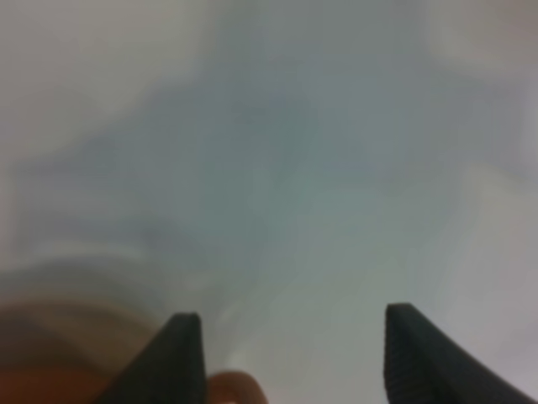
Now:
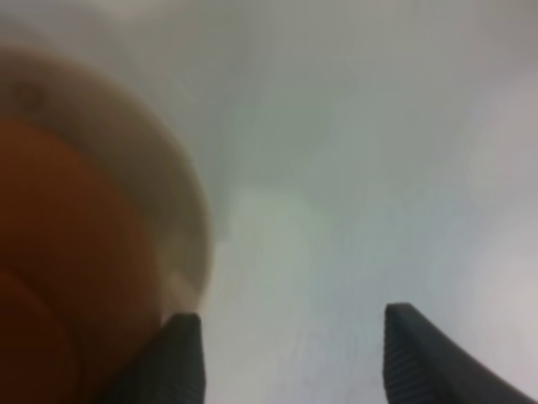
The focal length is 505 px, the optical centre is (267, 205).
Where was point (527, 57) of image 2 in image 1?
[506, 293]
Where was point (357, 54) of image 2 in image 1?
[371, 303]
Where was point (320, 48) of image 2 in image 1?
[342, 301]
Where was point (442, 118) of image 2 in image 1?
hidden
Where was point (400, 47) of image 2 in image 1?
[404, 294]
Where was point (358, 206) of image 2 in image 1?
out of view
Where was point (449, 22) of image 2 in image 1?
[441, 272]
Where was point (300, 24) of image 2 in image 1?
[326, 284]
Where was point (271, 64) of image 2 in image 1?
[305, 316]
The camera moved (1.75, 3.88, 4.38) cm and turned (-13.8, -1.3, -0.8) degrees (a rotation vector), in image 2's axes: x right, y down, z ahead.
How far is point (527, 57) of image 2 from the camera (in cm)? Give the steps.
In image 1: (506, 293)
Lens distortion: small
Corrected for the turn = (506, 293) rotated by (13.8, 1.3, 0.8) degrees = (516, 174)
Shift in y = 174 − 57 = 117 px
Pixels from centre = 174 − 205 = -31 px
Depth = (focal length × move down − pixels from centre × move ahead) ÷ shift = (505 × 3.88 − (-31) × 4.38) ÷ 117 = (1959.4 − (-135.78)) ÷ 117 = 2095.18 ÷ 117 = 17.9 cm
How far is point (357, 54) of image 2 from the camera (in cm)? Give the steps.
In image 1: (371, 303)
Lens distortion: small
Corrected for the turn = (371, 303) rotated by (13.8, 1.3, 0.8) degrees = (381, 182)
Shift in y = 182 − 54 = 128 px
Pixels from centre = 182 − 205 = -23 px
Depth = (focal length × move down − pixels from centre × move ahead) ÷ shift = (505 × 3.88 − (-23) × 4.38) ÷ 128 = (1959.4 − (-100.74)) ÷ 128 = 2060.14 ÷ 128 = 16.1 cm
